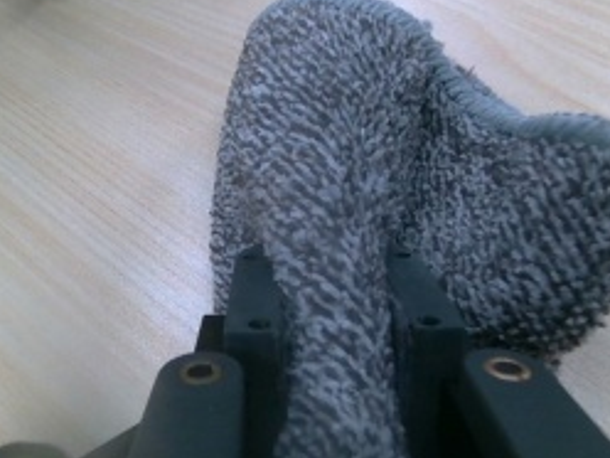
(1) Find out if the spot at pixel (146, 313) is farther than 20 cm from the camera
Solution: no
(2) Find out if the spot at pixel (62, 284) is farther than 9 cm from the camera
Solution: yes
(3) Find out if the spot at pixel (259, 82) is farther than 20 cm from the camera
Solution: no
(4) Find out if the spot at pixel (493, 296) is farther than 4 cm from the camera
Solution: yes
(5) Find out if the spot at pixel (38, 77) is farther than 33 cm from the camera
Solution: no
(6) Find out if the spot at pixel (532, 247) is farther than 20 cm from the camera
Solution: no
